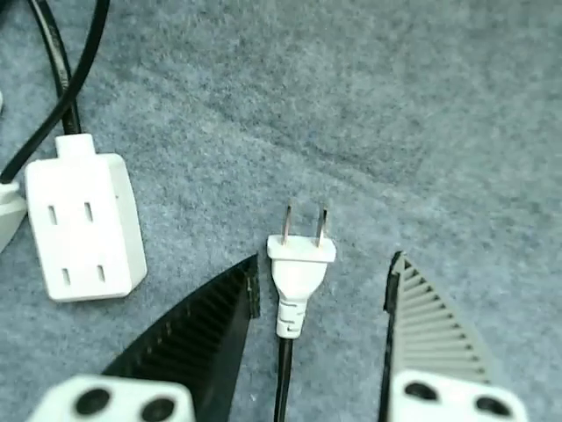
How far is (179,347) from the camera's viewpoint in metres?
0.090

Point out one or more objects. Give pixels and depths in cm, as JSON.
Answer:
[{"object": "white outlet socket", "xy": [86, 223], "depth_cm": 12.8}, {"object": "white two-prong plug", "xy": [299, 265], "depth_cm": 14.0}]

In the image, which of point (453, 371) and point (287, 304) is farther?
point (287, 304)

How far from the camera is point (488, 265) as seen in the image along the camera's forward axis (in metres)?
0.145

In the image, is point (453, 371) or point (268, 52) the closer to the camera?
point (453, 371)

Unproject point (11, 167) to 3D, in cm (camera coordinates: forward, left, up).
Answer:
(13.2, 8.9, 1.5)

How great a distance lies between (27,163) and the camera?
0.144 m

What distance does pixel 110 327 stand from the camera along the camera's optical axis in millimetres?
160

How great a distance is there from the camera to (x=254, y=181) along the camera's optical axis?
0.141 metres

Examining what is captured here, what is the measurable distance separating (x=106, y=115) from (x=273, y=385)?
12.2cm

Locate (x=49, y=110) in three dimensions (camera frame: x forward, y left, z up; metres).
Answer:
(0.139, 0.081, 0.036)

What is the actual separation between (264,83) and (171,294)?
87 millimetres

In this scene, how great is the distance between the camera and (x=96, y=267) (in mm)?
131

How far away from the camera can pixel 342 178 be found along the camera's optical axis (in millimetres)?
140

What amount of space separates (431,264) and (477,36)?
7.8 cm

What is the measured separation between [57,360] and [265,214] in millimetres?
108

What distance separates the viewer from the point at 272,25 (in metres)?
0.128
